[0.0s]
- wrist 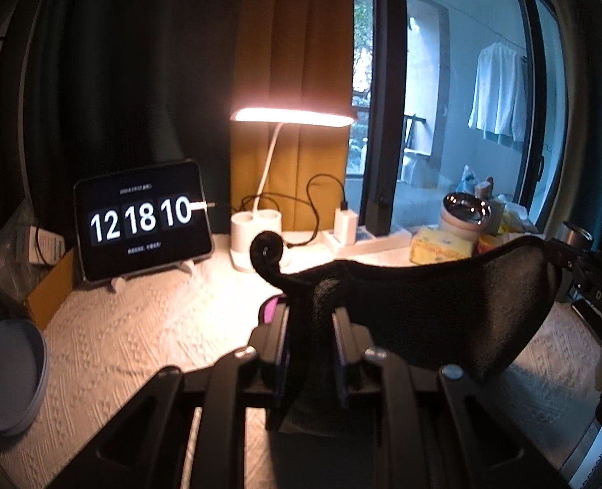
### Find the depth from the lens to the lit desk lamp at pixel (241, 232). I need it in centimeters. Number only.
42.9

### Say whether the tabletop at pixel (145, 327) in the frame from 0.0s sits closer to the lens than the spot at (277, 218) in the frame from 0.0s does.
yes

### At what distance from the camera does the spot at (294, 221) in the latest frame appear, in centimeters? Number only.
52.7

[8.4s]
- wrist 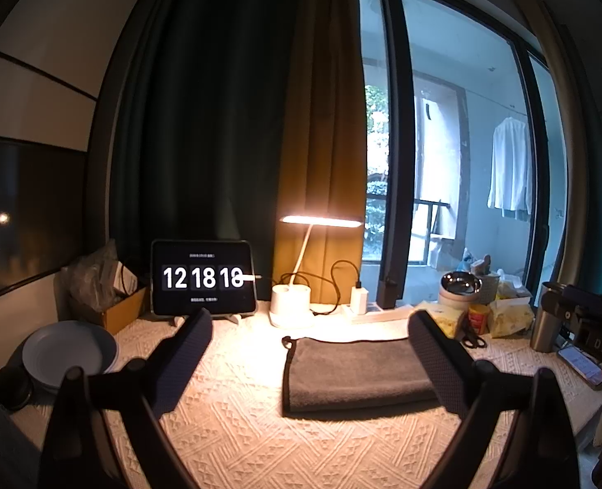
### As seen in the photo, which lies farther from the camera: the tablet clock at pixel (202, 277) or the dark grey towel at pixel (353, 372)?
tablet clock

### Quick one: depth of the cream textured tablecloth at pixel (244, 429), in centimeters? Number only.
24.7

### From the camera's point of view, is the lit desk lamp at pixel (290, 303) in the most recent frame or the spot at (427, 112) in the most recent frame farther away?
spot at (427, 112) in the most recent frame

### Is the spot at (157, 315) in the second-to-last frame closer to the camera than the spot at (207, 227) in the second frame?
yes

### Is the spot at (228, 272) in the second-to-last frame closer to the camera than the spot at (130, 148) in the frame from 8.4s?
yes

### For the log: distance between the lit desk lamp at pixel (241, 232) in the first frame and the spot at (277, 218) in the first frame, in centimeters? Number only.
6.8

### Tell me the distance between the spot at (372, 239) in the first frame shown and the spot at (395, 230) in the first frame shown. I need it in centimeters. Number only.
7.7

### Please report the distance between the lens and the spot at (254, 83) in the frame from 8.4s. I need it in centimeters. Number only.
53.6

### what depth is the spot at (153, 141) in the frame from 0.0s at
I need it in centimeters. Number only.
36.1

